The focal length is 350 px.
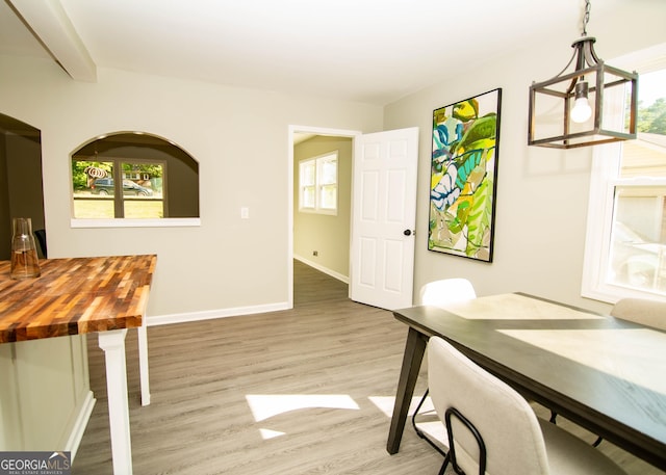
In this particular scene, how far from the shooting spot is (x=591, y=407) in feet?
2.95

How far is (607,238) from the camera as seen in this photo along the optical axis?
229cm

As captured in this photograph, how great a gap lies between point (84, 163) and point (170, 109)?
4.44 meters

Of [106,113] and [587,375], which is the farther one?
[106,113]

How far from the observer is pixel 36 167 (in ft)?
19.8

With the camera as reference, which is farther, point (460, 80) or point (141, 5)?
point (460, 80)

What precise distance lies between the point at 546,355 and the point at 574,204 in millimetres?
1673

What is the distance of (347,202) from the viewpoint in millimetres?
5539

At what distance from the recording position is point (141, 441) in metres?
1.84

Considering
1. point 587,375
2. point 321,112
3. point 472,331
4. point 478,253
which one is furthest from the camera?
point 321,112

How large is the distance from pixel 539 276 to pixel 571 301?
0.28 meters

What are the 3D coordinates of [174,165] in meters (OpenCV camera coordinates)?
(-3.40, -1.54, 7.46)

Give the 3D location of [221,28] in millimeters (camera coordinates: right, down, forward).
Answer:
(-816, -1525, 2541)

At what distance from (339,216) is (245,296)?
7.79ft

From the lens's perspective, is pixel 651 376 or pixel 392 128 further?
pixel 392 128

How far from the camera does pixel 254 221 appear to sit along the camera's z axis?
396 centimetres

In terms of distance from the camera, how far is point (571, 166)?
244 cm

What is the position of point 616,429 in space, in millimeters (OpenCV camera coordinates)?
(693, 471, 852)

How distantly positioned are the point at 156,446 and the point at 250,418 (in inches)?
19.4

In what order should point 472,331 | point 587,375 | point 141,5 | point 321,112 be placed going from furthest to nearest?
point 321,112 > point 141,5 > point 472,331 > point 587,375

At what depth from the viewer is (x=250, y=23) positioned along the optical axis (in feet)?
8.09

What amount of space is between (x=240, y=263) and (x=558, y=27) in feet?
11.4

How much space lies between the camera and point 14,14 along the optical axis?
7.75 ft
